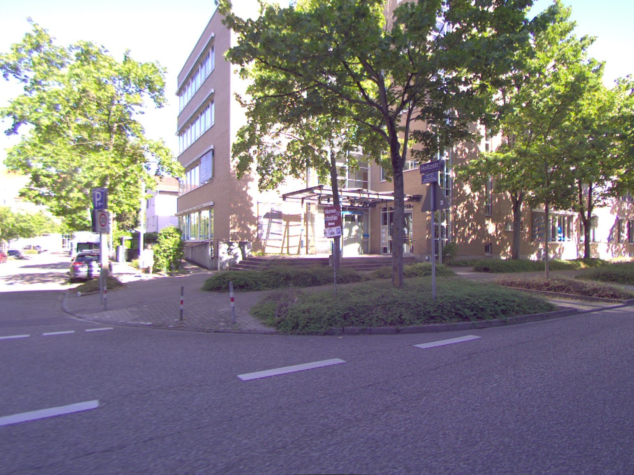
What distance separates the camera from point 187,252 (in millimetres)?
26030

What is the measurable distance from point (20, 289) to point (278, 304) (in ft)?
40.1

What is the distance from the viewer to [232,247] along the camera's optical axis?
21033 millimetres

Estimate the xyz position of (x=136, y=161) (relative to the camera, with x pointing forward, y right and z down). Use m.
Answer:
(15.56, -7.02, -2.86)

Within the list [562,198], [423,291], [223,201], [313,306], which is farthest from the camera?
[223,201]

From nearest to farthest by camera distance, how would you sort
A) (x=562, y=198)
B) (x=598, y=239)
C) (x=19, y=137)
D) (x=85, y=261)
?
(x=562, y=198) → (x=19, y=137) → (x=85, y=261) → (x=598, y=239)

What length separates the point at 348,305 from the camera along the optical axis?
790 centimetres

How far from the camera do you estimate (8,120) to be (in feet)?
49.8

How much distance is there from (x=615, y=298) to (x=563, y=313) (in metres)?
3.40

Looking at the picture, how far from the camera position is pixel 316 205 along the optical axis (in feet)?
85.0

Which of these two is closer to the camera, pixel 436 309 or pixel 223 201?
pixel 436 309

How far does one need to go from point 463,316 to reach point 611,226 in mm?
39043

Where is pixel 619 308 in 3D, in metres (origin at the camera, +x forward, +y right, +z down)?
(9.15, 7.33, 1.66)

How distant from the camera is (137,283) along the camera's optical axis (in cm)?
1549

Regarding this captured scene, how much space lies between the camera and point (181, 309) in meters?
9.60

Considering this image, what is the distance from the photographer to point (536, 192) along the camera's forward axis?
14.1 m

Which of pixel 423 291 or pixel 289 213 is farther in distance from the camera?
pixel 289 213

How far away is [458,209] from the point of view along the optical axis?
2478cm

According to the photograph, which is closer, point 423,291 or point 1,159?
point 423,291

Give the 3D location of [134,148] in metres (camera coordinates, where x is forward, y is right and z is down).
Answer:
(15.85, -7.22, -3.39)

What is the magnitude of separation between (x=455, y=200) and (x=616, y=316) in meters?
17.2

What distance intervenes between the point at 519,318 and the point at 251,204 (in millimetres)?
18732

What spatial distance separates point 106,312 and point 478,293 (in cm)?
892
